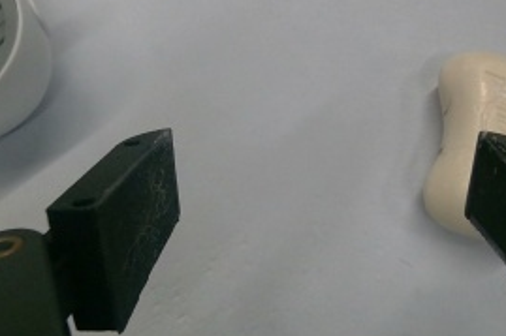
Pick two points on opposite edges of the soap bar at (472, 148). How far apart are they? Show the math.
True span: about 8.7 cm
Edges: (448, 228), (501, 56)
Span in the image = sqrt((501 - 448)^2 + (228 - 56)^2) = 180 px
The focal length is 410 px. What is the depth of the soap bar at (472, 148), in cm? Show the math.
Distance from the camera = focal length * true span / span in the image = 410 * 8.7 / 180 = 19.8 cm
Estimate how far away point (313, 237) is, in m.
0.189
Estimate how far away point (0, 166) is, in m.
0.194
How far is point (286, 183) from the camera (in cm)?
19.8
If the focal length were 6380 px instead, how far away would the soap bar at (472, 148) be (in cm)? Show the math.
Distance from the camera = focal length * true span / span in the image = 6380 * 8.7 / 180 = 308.4 cm
